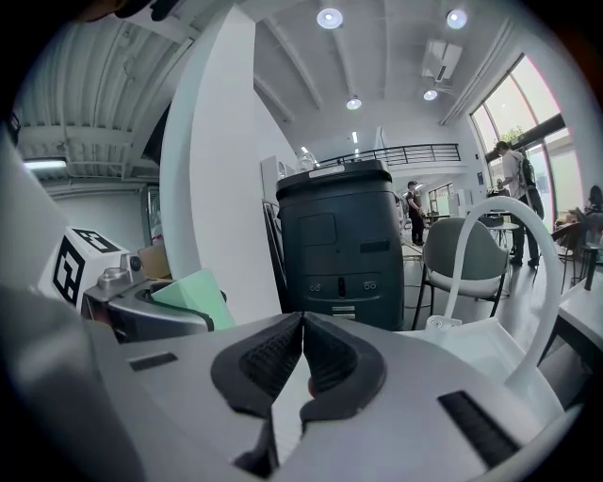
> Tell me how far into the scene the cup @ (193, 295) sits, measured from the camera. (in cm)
approx. 10 centimetres
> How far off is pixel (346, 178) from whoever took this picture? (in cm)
approx. 49 centimetres
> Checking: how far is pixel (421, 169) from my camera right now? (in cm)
approx. 415 centimetres
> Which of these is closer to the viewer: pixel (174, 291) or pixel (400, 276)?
pixel (174, 291)
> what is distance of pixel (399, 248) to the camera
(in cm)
approx. 52 centimetres
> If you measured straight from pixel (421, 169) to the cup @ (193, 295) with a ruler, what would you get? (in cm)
approx. 671 centimetres
